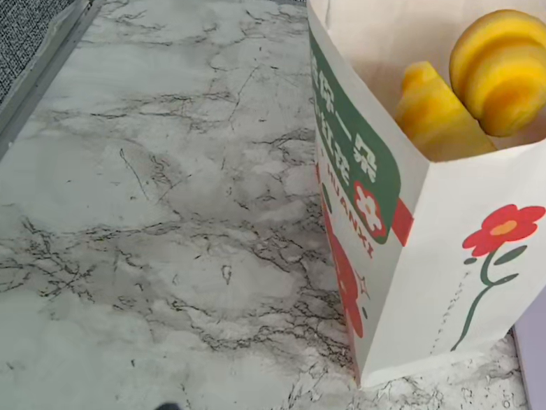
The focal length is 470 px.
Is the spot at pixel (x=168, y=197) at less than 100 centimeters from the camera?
Yes
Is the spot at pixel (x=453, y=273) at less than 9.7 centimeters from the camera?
No
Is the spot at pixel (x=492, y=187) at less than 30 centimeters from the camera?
Yes
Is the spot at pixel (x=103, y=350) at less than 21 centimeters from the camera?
No
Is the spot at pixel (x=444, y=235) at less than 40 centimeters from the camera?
Yes
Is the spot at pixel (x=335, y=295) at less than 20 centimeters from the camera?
No
